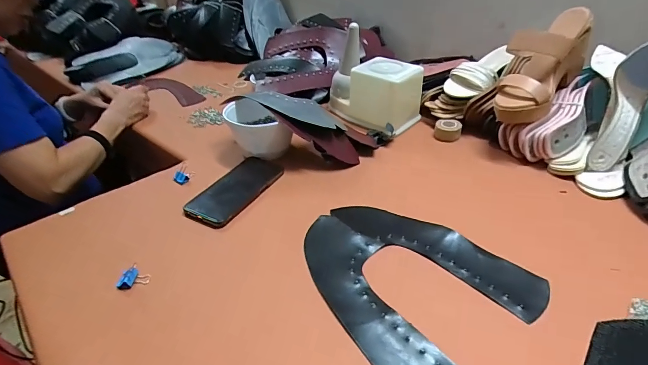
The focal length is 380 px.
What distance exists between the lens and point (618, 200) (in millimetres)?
557

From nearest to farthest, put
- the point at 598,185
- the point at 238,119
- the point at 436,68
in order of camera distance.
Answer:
1. the point at 598,185
2. the point at 238,119
3. the point at 436,68

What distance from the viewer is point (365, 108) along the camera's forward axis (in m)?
0.744

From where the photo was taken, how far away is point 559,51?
2.051 feet

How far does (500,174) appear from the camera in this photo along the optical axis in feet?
2.079

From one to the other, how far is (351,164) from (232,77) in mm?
671

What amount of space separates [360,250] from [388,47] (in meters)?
0.801

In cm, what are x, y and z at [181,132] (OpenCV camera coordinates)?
(-35.0, -12.3, 92.2)

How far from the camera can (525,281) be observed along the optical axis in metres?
0.446

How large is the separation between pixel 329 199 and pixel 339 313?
0.243 metres

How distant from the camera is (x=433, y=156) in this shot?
0.684 meters

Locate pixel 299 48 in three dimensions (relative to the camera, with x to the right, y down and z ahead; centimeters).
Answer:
(-6.2, -33.9, 94.8)

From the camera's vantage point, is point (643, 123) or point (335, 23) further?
point (335, 23)

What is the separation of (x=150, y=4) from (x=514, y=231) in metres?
2.085

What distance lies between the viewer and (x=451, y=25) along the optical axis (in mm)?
1004

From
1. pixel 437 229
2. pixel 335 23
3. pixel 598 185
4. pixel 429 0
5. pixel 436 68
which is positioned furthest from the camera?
pixel 429 0

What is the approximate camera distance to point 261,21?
4.060 ft

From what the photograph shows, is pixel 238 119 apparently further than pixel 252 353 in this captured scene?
Yes

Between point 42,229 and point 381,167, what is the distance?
54.7 cm

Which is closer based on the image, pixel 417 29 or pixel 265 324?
pixel 265 324

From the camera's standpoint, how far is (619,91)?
1.959ft

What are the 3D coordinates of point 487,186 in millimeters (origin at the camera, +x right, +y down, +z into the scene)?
(267, 6, 613)

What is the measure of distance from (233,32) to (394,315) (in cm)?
112.5
